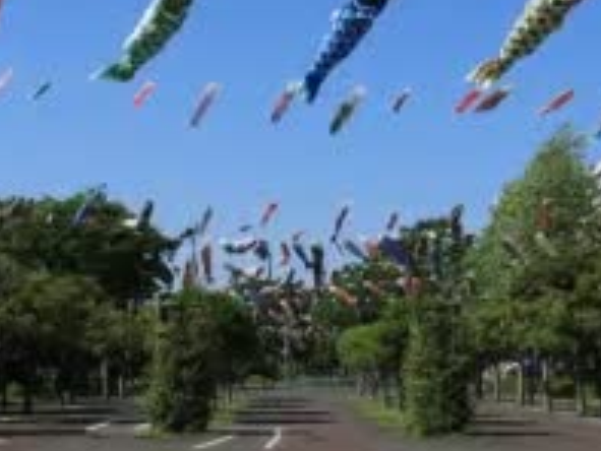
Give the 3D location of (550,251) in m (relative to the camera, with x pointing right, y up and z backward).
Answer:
(12.49, -1.32, -74.16)

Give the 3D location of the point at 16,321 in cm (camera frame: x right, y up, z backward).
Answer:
(-1010, -342, -5238)

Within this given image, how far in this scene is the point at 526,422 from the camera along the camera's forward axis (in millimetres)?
54413

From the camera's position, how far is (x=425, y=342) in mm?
41617

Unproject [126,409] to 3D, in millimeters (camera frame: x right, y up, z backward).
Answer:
(-8828, -9366, -74533)

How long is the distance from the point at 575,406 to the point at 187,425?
131ft

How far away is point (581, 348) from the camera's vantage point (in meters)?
55.0

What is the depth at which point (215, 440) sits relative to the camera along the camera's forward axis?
39299 mm

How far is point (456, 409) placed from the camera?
4083 cm

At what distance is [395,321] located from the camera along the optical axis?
63.7 m

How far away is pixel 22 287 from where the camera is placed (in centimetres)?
5700

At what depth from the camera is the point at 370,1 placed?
1686 centimetres

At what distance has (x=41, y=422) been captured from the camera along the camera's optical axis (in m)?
54.5
